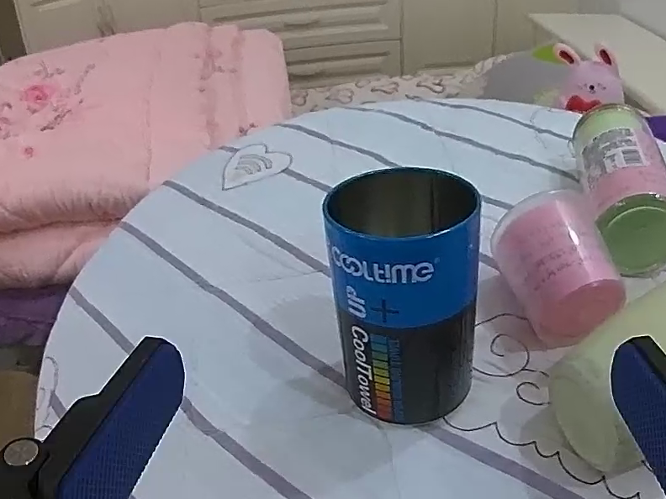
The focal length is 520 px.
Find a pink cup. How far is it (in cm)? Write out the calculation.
Location: (552, 260)
Endpoints: (512, 287), (605, 247)
Apparent size = sqrt((605 - 512)^2 + (287 - 247)^2) = 101 px
Actual size: about 5.5 cm
Depth = focal length * actual size / apparent size = 520 * 5.5 / 101 = 28.3 cm
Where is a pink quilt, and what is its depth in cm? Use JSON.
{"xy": [6, 195], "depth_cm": 68.3}
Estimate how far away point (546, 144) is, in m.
0.453
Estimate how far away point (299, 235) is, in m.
0.357
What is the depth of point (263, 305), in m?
0.302
